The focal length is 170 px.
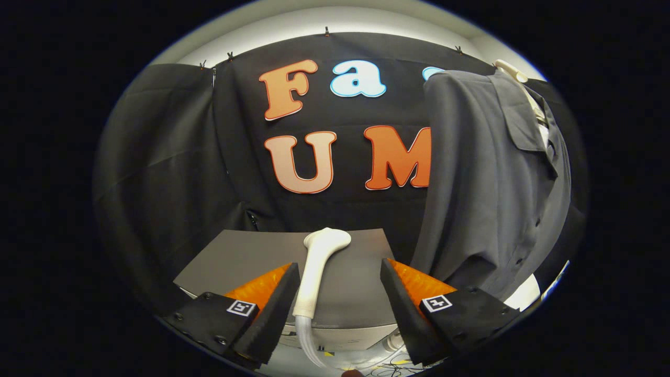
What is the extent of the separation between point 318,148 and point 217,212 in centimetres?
62.7

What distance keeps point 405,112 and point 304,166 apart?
1.818 feet

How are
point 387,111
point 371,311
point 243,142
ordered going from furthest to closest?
point 243,142, point 387,111, point 371,311

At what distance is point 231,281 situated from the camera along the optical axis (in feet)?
0.895

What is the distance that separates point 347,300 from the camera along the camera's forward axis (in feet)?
0.816

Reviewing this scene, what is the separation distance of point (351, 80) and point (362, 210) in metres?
0.726

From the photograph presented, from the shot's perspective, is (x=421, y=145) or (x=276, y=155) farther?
(x=276, y=155)

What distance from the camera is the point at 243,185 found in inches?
32.96

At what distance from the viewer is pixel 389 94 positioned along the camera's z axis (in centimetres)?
62.3

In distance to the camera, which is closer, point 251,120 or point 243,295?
point 243,295

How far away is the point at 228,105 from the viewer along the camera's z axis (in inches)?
25.19

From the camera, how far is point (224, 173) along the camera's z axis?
75.6 centimetres

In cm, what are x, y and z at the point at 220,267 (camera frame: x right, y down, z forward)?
(-29.1, 20.2, 31.0)

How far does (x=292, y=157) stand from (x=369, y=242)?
1.897 feet

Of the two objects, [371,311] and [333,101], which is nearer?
[371,311]

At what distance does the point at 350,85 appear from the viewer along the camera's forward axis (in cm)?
62.0

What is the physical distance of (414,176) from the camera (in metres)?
0.760

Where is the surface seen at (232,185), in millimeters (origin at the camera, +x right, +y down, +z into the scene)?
(-584, -66, 816)

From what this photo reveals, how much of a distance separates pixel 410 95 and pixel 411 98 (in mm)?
13

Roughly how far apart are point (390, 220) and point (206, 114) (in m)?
1.192

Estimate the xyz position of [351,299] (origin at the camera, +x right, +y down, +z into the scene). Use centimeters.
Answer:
(2.3, 21.2, 25.1)

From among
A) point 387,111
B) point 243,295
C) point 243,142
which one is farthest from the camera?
point 243,142

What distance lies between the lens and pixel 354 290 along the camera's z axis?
272 millimetres
